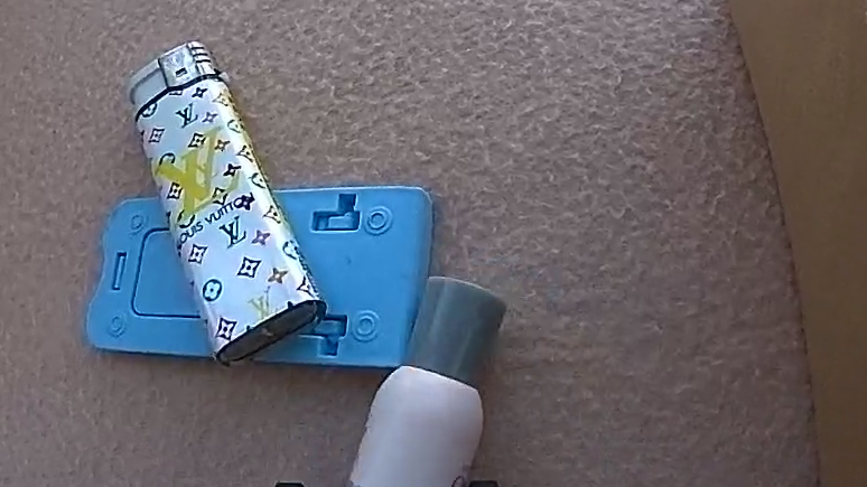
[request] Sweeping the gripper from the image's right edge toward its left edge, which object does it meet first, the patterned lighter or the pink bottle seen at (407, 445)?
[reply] The pink bottle.
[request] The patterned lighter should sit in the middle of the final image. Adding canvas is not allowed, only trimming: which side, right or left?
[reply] Right.
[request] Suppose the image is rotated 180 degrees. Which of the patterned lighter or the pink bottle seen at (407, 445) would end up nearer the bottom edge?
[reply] The patterned lighter.
